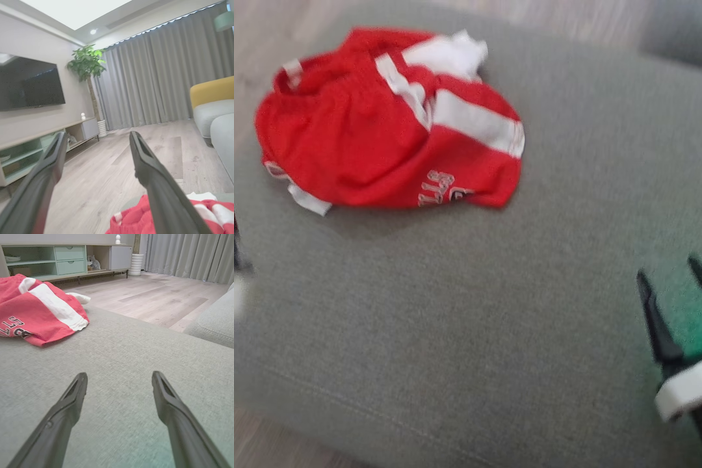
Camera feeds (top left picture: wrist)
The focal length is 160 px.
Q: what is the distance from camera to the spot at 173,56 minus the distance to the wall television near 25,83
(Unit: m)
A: 1.42
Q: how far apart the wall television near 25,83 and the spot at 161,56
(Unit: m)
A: 2.78
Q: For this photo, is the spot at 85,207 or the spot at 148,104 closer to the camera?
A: spot at 85,207
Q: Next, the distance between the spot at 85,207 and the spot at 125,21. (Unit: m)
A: 3.72
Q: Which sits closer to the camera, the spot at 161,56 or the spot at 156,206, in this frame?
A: spot at 156,206
